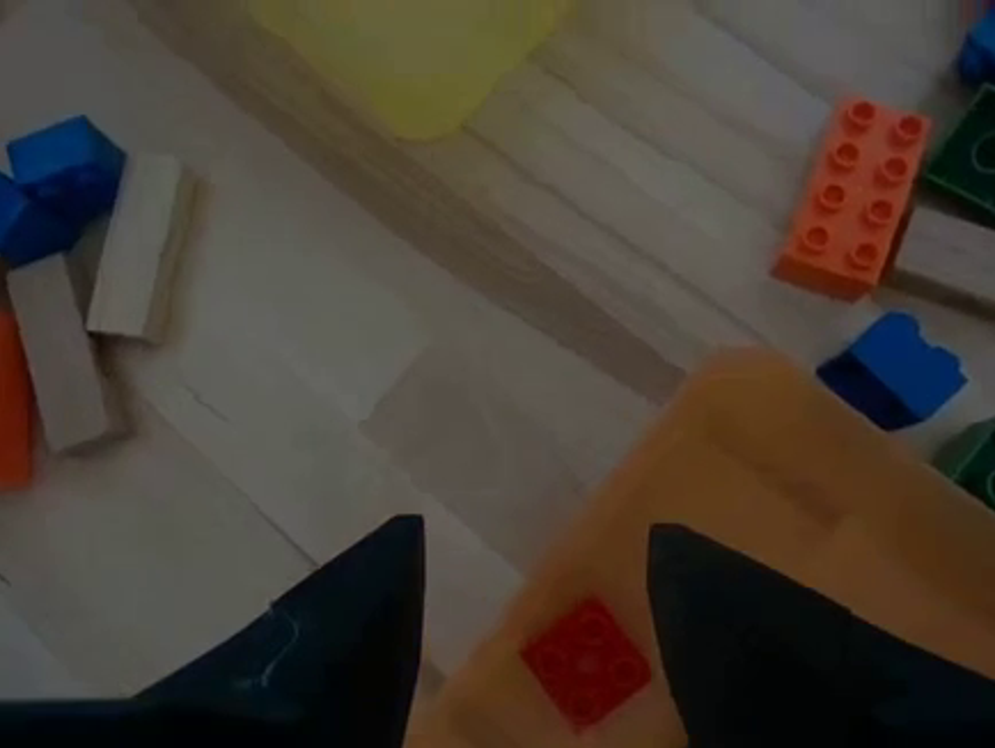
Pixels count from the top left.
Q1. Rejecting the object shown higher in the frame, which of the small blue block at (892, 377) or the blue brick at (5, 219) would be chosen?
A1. The small blue block

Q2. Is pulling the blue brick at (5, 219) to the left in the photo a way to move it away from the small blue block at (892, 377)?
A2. Yes

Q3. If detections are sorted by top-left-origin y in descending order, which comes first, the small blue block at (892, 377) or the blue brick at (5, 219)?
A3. The small blue block

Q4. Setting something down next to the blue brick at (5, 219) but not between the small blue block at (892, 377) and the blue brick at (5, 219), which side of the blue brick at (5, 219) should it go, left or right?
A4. Left

